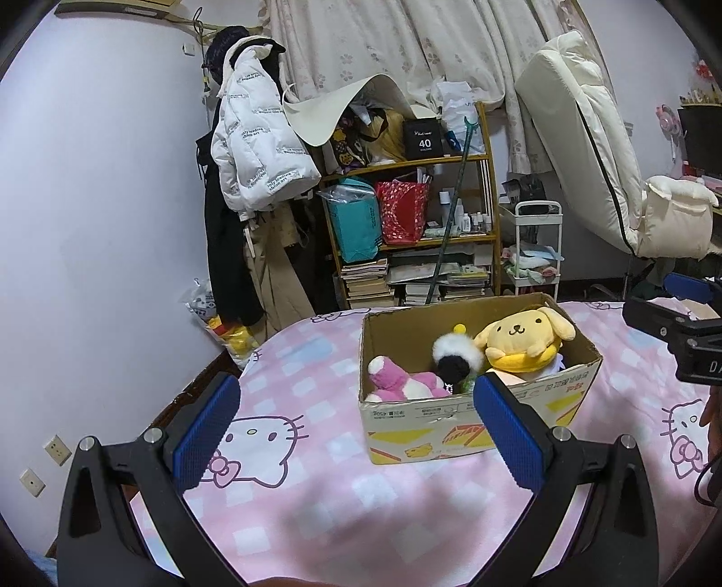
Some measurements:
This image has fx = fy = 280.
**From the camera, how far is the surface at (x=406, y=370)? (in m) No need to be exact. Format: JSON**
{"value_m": 0.37}

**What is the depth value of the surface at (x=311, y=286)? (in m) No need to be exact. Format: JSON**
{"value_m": 1.25}

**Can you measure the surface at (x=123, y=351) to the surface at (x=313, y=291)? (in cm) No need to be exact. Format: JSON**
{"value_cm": 87}

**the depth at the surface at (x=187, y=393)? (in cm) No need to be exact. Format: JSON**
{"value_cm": 102}

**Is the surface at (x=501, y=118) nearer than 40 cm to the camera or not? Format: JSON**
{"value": false}

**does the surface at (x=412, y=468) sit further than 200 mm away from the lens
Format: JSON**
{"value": true}

